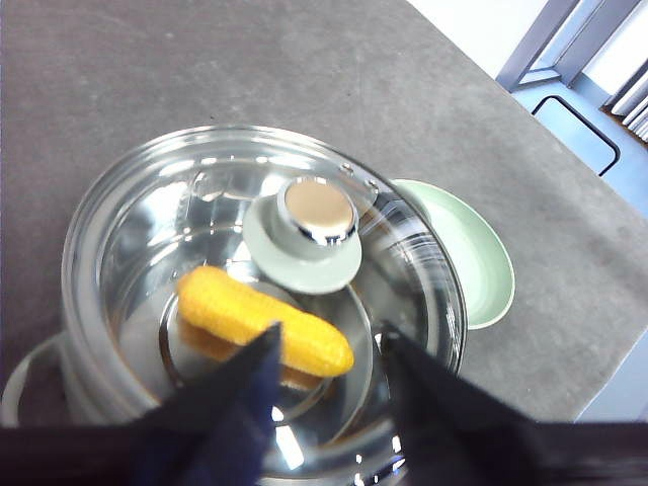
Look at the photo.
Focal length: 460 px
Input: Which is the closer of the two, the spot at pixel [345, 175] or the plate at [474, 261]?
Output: the spot at pixel [345, 175]
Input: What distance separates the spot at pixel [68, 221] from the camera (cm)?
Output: 40.0 centimetres
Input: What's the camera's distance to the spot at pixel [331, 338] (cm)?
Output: 31.0 centimetres
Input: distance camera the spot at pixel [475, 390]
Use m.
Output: 0.090 metres
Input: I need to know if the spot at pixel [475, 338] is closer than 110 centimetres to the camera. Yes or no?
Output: yes
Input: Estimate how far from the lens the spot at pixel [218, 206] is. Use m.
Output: 0.339 metres
